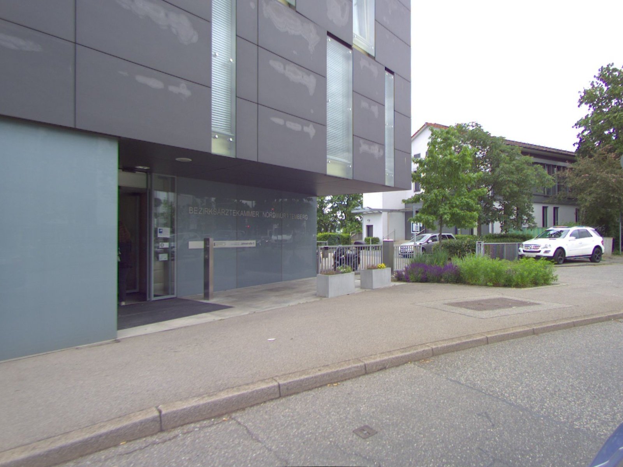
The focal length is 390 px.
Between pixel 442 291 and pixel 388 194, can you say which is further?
pixel 388 194

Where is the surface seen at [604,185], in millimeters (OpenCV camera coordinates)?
(17633, -2799, 22617)

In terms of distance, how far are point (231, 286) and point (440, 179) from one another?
8.34 m

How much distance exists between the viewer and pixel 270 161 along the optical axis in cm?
745

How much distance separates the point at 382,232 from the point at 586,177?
1522 centimetres

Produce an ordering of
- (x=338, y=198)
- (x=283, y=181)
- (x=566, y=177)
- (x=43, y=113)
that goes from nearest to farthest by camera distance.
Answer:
(x=43, y=113) → (x=283, y=181) → (x=566, y=177) → (x=338, y=198)

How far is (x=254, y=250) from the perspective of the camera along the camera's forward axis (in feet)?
36.8

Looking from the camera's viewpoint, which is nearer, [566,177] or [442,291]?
[442,291]

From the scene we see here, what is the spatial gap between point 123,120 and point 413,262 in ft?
31.0

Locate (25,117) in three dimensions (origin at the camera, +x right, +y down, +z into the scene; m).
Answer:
(-3.40, -1.33, 4.70)

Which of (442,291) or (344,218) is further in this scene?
(344,218)

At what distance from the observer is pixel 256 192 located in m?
11.3

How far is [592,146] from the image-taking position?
2542 cm

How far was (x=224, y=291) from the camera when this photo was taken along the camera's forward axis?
9797 mm

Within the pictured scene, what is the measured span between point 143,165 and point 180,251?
6.70ft

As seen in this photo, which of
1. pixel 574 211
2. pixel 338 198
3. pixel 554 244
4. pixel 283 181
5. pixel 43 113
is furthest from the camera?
pixel 338 198

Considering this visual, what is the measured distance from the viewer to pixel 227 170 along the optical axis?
27.8 ft

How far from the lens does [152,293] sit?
9.55 meters

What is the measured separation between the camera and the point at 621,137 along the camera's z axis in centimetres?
2461

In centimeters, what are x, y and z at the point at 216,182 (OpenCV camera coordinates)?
(-245, -127, 1010)

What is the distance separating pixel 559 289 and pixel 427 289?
3.10m

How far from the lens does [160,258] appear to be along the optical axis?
8801 millimetres

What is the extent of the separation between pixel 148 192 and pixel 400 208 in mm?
26638
